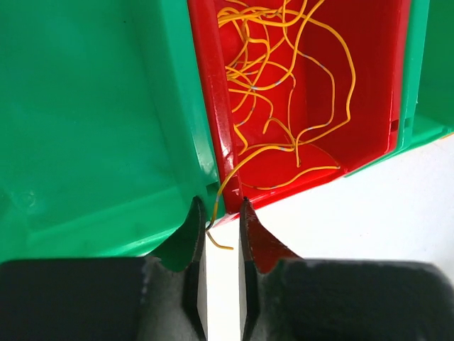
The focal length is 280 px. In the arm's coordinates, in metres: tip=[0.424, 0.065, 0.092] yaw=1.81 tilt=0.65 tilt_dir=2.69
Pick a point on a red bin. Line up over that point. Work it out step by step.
Red bin: at (376, 86)
Going straight down, the gripper lands at: (225, 206)
Error right in the picture ~ 0.098 m
Error up in the picture ~ 0.059 m
Picture right, in the arm's axes = (cos(yaw), sin(yaw)) = (cos(1.81), sin(1.81)) = (-0.237, 0.972)
Picture up, in the arm's axes = (-sin(yaw), cos(yaw)) = (-0.972, -0.237)
Move = error right * picture right + error up * picture up = 0.098 * (-0.237, 0.972) + 0.059 * (-0.972, -0.237) = (-0.081, 0.081) m
Goal = tip + move = (0.424, 0.065) + (-0.081, 0.081) = (0.343, 0.146) m
Length of the move = sqrt((-0.081)**2 + 0.081**2) = 0.115 m
Lined up already (within 0.02 m)? 0.115 >= 0.02, so no
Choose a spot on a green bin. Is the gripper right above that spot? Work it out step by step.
Green bin: at (86, 106)
Going straight down, the gripper lands at: (225, 206)
Error right in the picture ~ -0.058 m
Error up in the picture ~ 0.047 m
Picture right, in the arm's axes = (cos(yaw), sin(yaw)) = (cos(1.81), sin(1.81)) = (-0.237, 0.972)
Picture up, in the arm's axes = (-sin(yaw), cos(yaw)) = (-0.972, -0.237)
Move = error right * picture right + error up * picture up = -0.058 * (-0.237, 0.972) + 0.047 * (-0.972, -0.237) = (-0.032, -0.068) m
Goal = tip + move = (0.424, 0.065) + (-0.032, -0.068) = (0.392, -0.003) m
Length of the move = sqrt((-0.032)**2 + (-0.068)**2) = 0.075 m
Lined up (within 0.02 m)? 0.075 >= 0.02, so no
